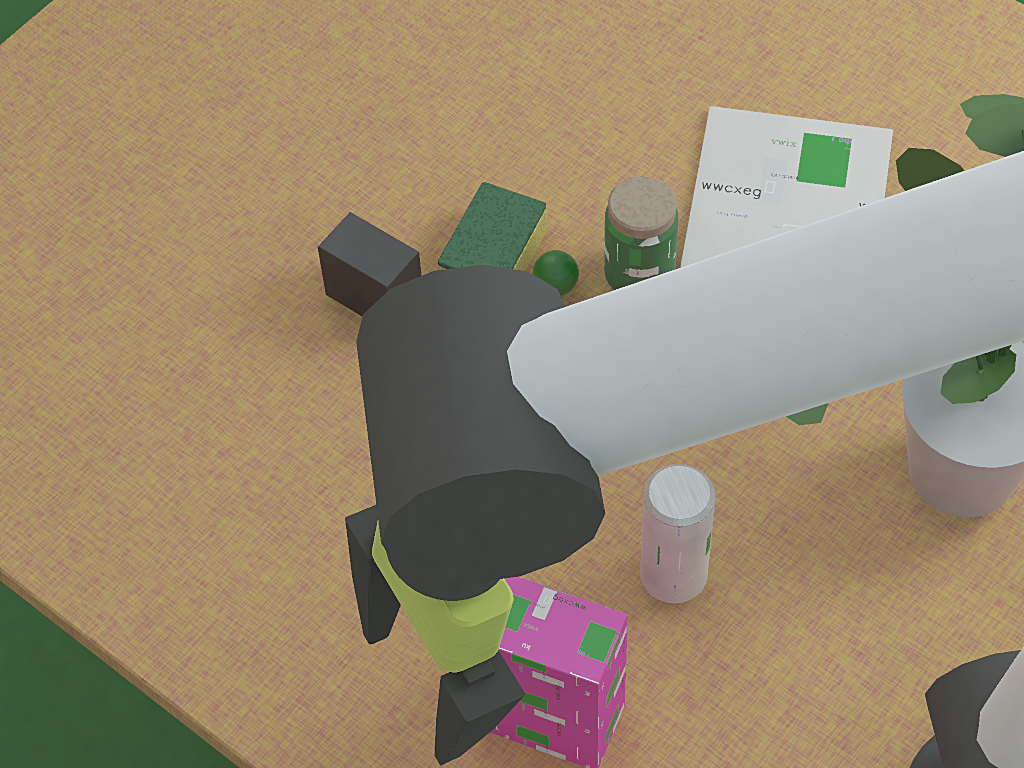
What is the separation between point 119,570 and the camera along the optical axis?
5.822 feet

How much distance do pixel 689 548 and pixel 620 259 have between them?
0.980ft

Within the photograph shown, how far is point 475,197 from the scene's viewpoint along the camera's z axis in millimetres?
1913

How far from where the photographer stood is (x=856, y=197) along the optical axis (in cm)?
194.1

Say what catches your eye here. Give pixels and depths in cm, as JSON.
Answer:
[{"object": "can", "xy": [676, 533], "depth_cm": 164.3}, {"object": "ball", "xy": [557, 270], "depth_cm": 187.3}]

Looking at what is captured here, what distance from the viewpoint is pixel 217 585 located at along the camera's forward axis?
1.765 meters

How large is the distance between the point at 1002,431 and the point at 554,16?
634 mm

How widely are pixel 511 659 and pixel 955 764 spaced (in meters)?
0.314

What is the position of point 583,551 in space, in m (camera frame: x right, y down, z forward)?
(0.057, 0.133, 1.772)

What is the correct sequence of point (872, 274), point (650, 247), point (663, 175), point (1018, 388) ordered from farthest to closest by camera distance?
point (663, 175)
point (650, 247)
point (1018, 388)
point (872, 274)

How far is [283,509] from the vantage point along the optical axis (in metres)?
1.800

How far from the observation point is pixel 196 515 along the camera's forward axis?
5.904 ft

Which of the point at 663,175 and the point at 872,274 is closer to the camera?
the point at 872,274

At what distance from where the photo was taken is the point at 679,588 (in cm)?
171.8

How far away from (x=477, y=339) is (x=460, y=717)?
250 millimetres

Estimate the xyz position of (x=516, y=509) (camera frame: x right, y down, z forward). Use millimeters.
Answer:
(2, 59, 1041)

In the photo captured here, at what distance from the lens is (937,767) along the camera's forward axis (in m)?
1.628

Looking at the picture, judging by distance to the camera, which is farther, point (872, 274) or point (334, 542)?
point (334, 542)
